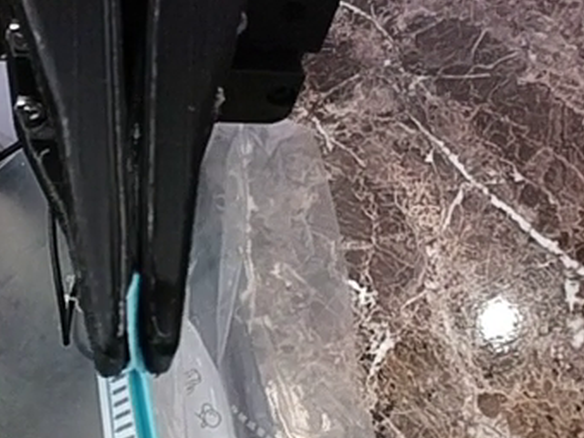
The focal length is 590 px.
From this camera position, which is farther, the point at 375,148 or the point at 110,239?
the point at 375,148

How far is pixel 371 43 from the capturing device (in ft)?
1.77

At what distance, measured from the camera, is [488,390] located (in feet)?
1.05

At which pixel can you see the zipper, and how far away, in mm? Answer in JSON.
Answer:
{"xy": [145, 402], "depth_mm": 83}

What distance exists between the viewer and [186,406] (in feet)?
1.29

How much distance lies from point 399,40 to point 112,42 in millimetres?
483

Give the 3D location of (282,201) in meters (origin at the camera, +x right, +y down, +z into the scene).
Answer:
(-0.008, -0.014, 0.471)

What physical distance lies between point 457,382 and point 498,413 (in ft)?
0.11

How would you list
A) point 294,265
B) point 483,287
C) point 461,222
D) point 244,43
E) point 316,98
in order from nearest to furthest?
point 244,43, point 483,287, point 461,222, point 294,265, point 316,98

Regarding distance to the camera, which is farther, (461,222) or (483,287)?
(461,222)

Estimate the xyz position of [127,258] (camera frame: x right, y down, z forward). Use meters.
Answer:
(-0.022, 0.005, 0.077)

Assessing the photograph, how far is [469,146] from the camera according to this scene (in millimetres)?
427

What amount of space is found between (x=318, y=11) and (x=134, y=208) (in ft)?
0.26

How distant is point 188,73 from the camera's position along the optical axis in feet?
0.27

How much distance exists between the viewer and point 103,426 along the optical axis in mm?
406

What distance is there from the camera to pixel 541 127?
409mm

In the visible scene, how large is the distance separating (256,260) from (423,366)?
15.8 cm

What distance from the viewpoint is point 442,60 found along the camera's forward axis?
1.603 ft
